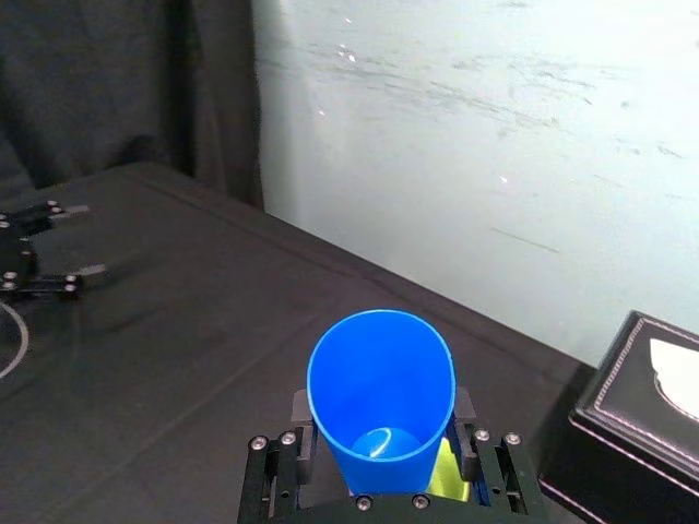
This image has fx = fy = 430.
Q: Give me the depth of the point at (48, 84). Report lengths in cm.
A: Around 69.7 centimeters
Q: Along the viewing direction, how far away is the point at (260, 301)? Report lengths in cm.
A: Around 49.5 centimeters
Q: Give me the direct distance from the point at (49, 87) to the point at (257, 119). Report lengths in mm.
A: Around 339 millimeters
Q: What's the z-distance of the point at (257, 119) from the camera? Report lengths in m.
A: Around 0.829 meters
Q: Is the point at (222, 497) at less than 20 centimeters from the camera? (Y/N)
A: N
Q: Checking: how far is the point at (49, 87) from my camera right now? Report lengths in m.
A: Around 0.701 meters
